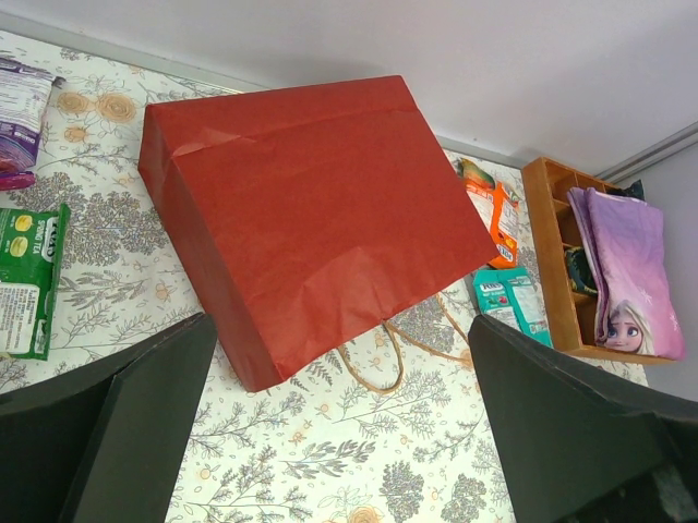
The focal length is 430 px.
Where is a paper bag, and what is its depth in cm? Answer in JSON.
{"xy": [313, 206], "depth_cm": 39.5}
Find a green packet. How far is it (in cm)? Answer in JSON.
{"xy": [33, 236], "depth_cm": 36.8}
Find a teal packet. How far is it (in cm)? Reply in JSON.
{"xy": [505, 291], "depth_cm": 63.3}
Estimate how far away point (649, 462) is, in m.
0.062
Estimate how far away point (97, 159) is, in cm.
44.0
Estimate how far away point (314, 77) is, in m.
0.582
